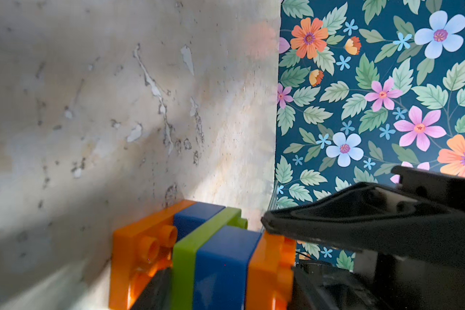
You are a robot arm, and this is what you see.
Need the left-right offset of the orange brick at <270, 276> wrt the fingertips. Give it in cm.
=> right 1.2cm
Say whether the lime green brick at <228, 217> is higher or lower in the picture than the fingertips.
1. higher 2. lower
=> 1
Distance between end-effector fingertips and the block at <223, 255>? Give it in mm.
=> 16mm
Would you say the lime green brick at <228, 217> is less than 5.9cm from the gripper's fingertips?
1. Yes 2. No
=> 1
